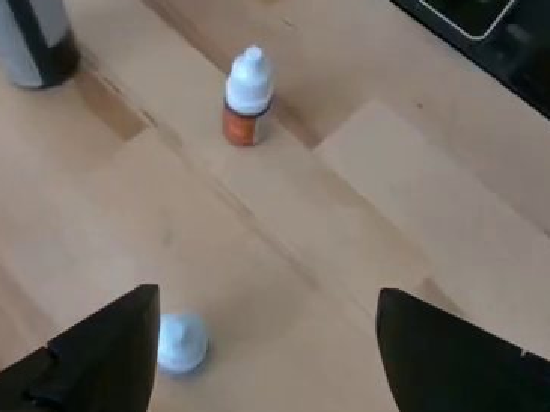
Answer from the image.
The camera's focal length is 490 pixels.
the small bottle near (183, 343) approach-axis distance ahead of gripper - 1.9 cm
up/down move to align with the red bottle near (246, 98) (tool frame) - up by 3.9 cm
the small bottle near (183, 343) sideways correction - left by 2.4 cm
the small bottle near (183, 343) vertical misalignment, end effector frame - down by 2.0 cm
